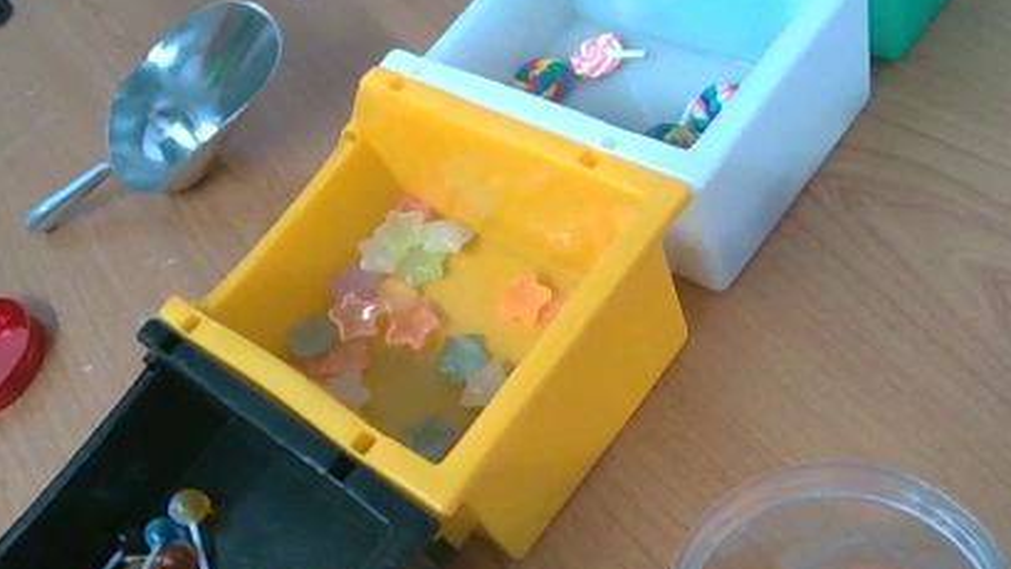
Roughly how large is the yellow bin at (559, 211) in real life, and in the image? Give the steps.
True span ~ 11.8 cm
Edges: (336, 441), (567, 141)
Span in the image = sqrt((567 - 336)**2 + (441 - 141)**2) = 379 px
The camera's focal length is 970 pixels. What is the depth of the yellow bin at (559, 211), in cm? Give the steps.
Distance = focal length * true span / span in the image = 970 * 11.8 / 379 = 30.2 cm
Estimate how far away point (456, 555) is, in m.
0.34
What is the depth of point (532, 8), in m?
0.42
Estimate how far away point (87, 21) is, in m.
0.61
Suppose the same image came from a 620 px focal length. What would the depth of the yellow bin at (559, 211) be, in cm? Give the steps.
Distance = focal length * true span / span in the image = 620 * 11.8 / 379 = 19.3 cm
